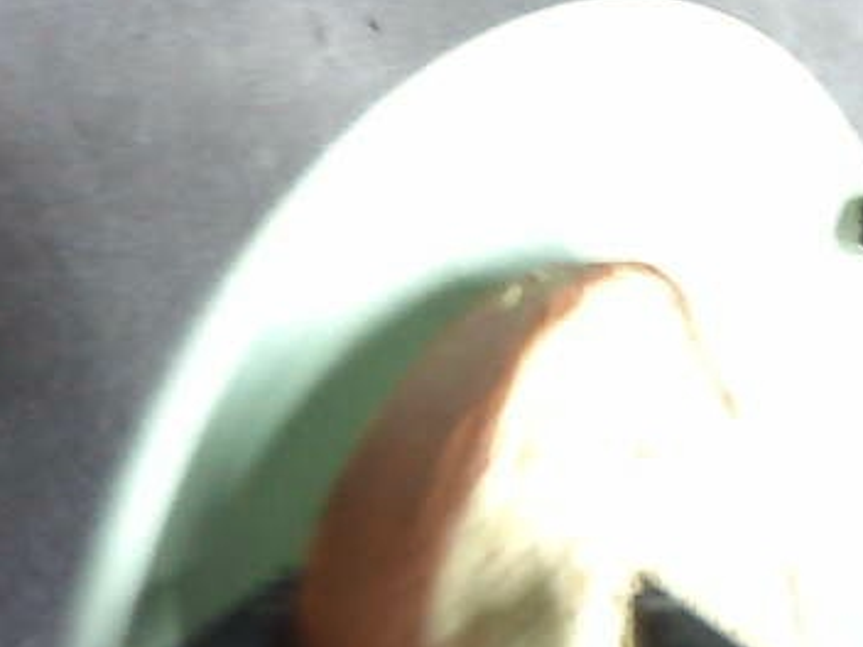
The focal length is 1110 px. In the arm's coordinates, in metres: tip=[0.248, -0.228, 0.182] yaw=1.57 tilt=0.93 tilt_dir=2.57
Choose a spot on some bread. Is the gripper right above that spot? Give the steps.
Bread: at (570, 503)
Going straight down, the gripper lands at: (462, 605)
Offset right in the picture: about 0.003 m
Offset up in the picture: about 0.009 m
Picture right, in the arm's axes = (cos(yaw), sin(yaw)) = (cos(1.57), sin(1.57)) = (0.001, 1.000)
Picture up, in the arm's axes = (-sin(yaw), cos(yaw)) = (-1.000, 0.001)
Move = offset right * picture right + offset up * picture up = 0.003 * (0.001, 1.000) + 0.009 * (-1.000, 0.001) = (-0.009, 0.003) m
New position = tip + move = (0.248, -0.228) + (-0.009, 0.003) = (0.239, -0.225) m
Distance to move = sqrt((-0.009)^2 + 0.003^2) = 0.009 m
Lined up (within 0.02 m)? 0.009 < 0.02, so yes
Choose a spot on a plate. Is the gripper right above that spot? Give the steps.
Plate: at (643, 136)
Going straight down, the gripper lands at: (462, 605)
Offset right in the picture: about 0.031 m
Offset up in the picture: about 0.075 m
Picture right, in the arm's axes = (cos(yaw), sin(yaw)) = (cos(1.57), sin(1.57)) = (0.001, 1.000)
Picture up, in the arm's axes = (-sin(yaw), cos(yaw)) = (-1.000, 0.001)
Move = offset right * picture right + offset up * picture up = 0.031 * (0.001, 1.000) + 0.075 * (-1.000, 0.001) = (-0.075, 0.031) m
New position = tip + move = (0.248, -0.228) + (-0.075, 0.031) = (0.173, -0.197) m
Distance to move = sqrt((-0.075)^2 + 0.031^2) = 0.081 m
Lined up (within 0.02 m)? 0.081 >= 0.02, so no
